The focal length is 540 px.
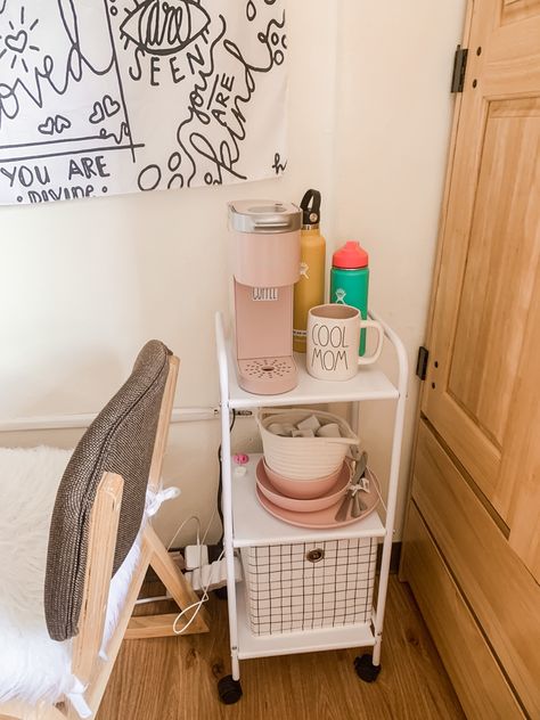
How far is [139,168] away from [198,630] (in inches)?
47.4

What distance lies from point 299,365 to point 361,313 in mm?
180

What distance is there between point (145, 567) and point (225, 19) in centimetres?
117

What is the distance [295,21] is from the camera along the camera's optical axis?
1.13 meters

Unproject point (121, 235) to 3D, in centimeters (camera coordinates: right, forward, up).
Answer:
(-35, 127, 30)

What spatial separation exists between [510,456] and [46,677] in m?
0.88

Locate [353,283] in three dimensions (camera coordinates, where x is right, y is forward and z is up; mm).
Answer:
(177, 1134, 163)

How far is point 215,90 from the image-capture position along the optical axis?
3.73ft

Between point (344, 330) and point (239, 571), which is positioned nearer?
point (344, 330)

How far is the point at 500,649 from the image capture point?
3.50 feet

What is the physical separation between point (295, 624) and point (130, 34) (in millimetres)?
1377

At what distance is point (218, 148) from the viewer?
3.89 ft

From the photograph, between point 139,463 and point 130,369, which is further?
point 130,369

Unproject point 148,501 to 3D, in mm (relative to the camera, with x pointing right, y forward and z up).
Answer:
(-257, 1132, -300)

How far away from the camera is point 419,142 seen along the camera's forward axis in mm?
1231

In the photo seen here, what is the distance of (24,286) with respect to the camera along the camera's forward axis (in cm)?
130

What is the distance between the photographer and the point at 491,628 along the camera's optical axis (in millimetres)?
1102

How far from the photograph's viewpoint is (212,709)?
1.30 m

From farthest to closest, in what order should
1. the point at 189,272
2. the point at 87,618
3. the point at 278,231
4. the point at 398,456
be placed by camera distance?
1. the point at 189,272
2. the point at 398,456
3. the point at 278,231
4. the point at 87,618

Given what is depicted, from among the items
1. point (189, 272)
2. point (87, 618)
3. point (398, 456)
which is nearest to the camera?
point (87, 618)

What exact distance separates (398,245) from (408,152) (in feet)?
0.70

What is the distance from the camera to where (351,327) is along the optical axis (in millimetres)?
1034

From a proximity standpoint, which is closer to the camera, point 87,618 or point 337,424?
point 87,618
